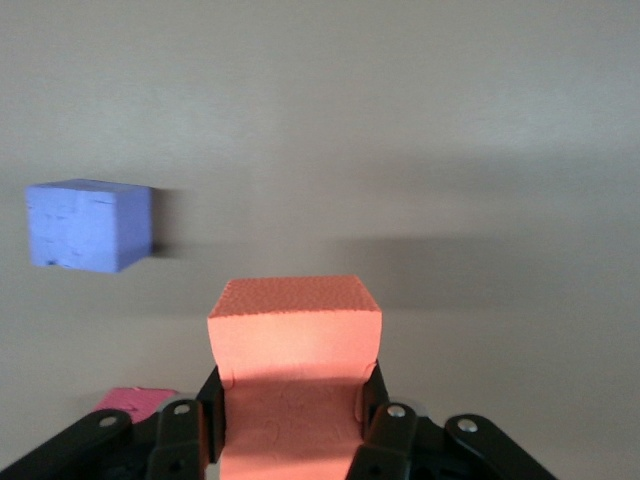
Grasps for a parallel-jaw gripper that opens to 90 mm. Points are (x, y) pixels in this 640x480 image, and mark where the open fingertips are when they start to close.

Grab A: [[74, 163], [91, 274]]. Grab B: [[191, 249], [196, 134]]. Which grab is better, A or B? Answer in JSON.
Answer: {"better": "A", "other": "misses"}

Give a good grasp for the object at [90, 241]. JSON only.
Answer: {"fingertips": [[93, 166], [102, 273]]}

